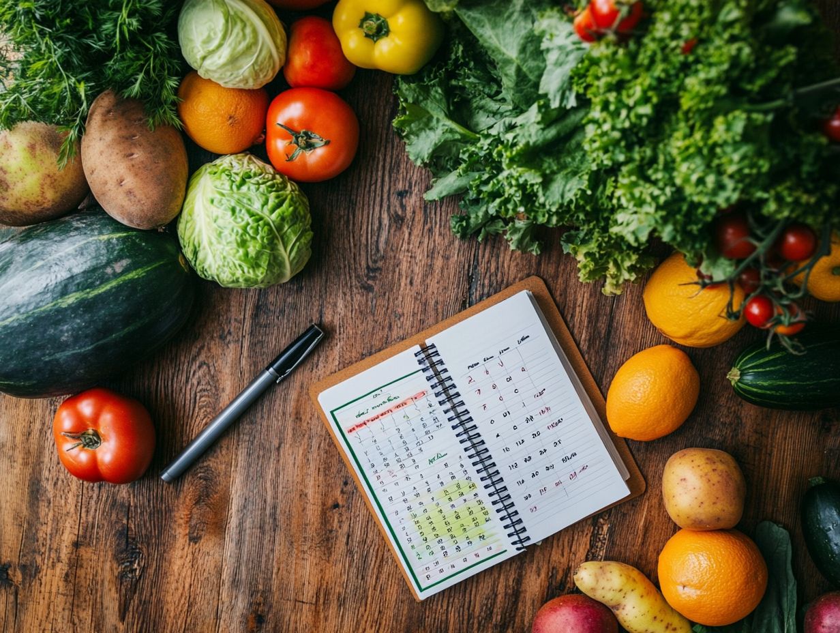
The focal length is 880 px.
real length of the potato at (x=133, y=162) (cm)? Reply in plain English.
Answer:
Best guess, 8.7 cm.
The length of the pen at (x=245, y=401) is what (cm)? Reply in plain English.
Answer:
That's around 14.6 cm.
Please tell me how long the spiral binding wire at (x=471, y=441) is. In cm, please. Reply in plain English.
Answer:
It's 14.9 cm long.
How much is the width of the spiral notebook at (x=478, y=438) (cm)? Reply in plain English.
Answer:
My estimate is 17.1 cm.
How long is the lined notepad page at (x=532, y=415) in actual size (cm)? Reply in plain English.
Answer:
Roughly 15.2 cm.
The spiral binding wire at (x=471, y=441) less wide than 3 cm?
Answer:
Yes.
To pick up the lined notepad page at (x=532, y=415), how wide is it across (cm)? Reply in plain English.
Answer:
Probably around 7.3 cm.
